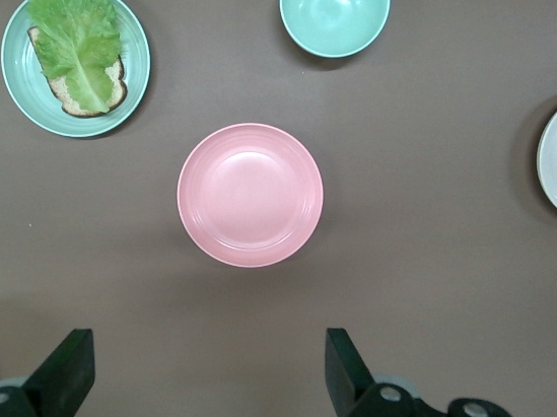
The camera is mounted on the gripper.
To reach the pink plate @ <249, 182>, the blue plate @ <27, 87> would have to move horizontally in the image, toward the right.
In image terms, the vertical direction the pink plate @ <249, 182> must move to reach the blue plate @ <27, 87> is up.
